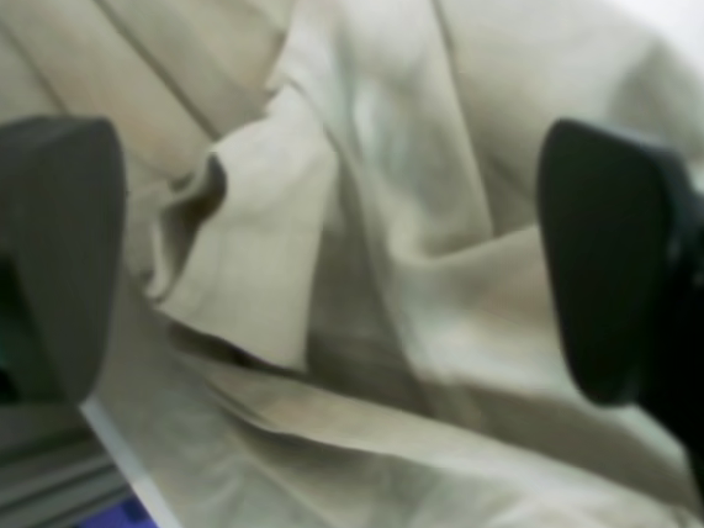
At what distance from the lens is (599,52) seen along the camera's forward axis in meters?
0.174

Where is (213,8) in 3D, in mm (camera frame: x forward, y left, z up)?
(222, 47, 87)

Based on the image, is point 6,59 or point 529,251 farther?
point 6,59

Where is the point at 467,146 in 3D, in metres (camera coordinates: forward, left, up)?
(0.187, -0.032, 0.033)

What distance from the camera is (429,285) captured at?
0.614 ft

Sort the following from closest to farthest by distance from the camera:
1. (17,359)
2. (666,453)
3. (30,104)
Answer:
1. (17,359)
2. (666,453)
3. (30,104)

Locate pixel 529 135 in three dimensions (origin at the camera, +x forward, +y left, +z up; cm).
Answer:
(18.0, -4.7, 3.5)

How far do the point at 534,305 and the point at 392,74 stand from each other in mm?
77

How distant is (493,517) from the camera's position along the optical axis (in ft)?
0.603

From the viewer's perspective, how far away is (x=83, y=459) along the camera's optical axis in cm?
31.1

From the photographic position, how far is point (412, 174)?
0.193 m

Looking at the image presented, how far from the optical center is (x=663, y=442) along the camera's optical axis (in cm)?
16.9

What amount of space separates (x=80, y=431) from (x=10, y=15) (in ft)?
0.611

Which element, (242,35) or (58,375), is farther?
(242,35)

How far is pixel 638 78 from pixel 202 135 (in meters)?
0.134

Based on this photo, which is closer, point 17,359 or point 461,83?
point 17,359

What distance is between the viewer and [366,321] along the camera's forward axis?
0.199 m

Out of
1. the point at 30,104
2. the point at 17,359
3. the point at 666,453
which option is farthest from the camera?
the point at 30,104

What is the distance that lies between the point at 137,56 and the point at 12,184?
0.178 metres

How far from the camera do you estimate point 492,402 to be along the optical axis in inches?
7.30

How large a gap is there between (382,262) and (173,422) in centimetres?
9.2

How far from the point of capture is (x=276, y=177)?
0.193 m
